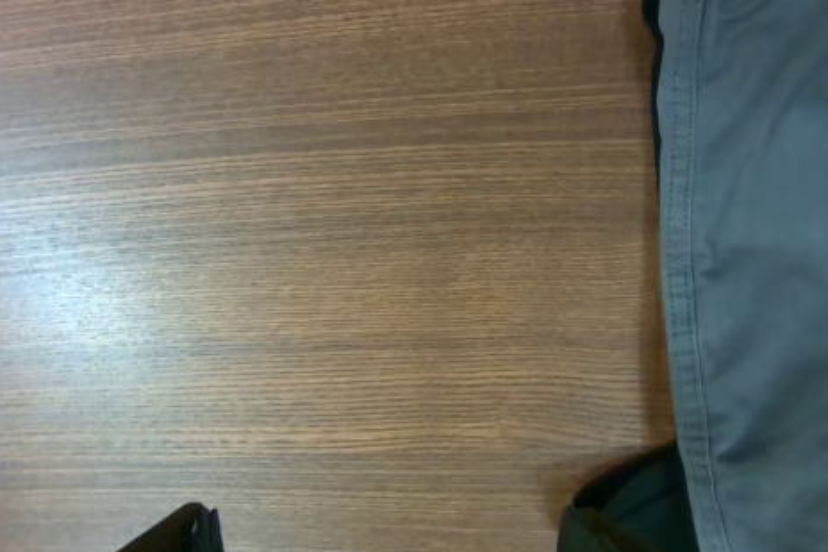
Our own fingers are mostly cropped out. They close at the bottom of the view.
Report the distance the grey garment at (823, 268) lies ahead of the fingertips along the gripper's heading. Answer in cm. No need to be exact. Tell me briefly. Roughly 18 cm ahead of the tips.
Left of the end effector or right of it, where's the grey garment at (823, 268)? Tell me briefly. Right, judging by the image.
